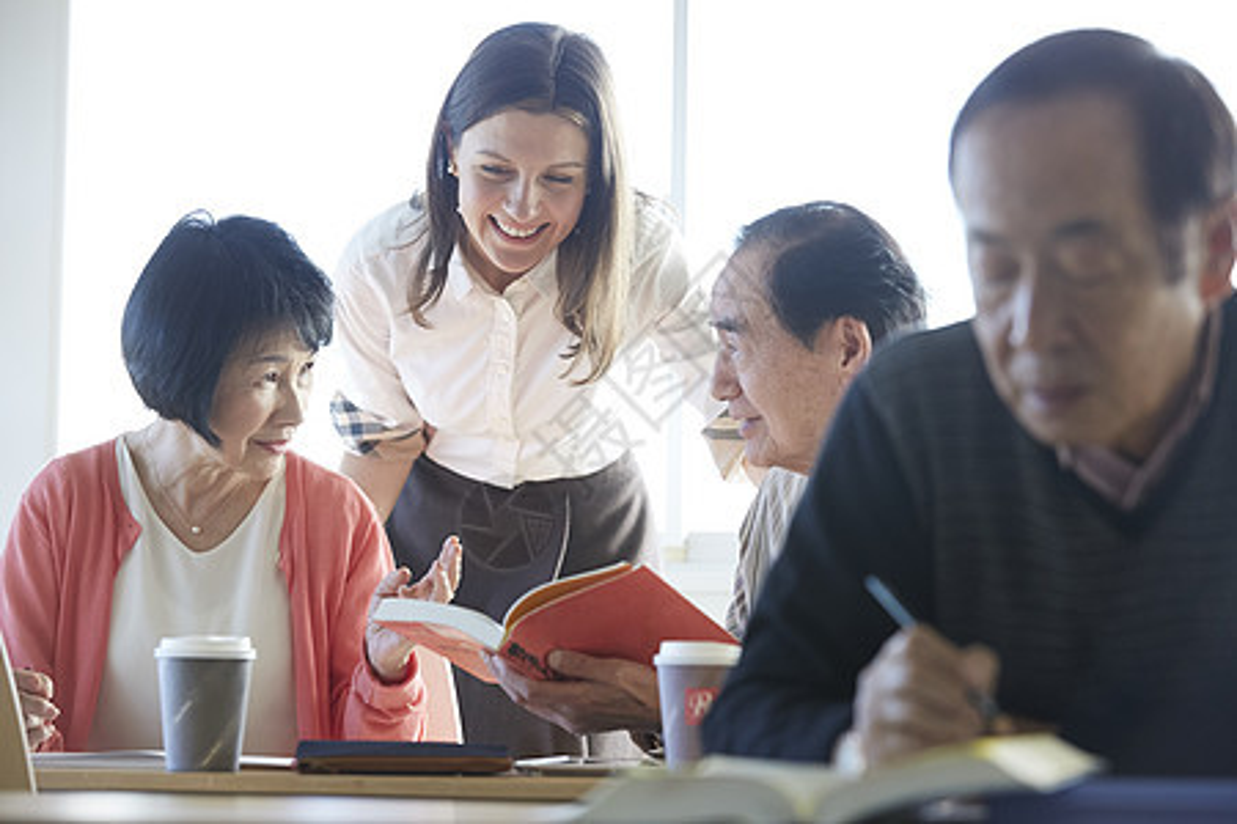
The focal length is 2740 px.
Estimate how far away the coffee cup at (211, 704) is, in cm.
243.7
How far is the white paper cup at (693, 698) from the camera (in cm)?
238.5
